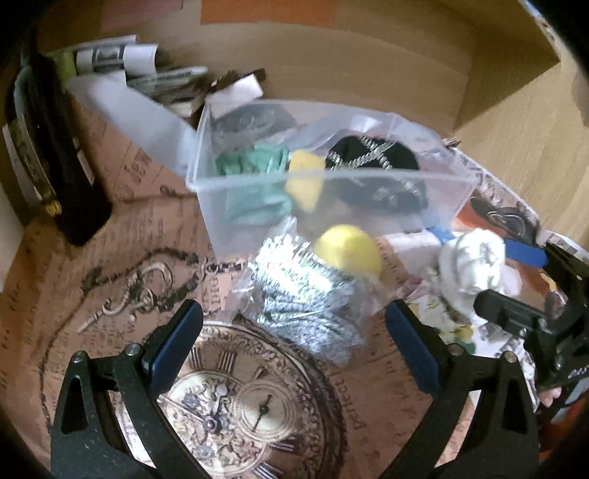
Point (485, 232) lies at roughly 0.132 m from the camera.
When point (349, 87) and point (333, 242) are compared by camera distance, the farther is point (349, 87).
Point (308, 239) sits 0.173 m from the camera.
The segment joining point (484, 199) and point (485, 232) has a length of 0.262 m.
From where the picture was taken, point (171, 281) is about 0.146 m away.
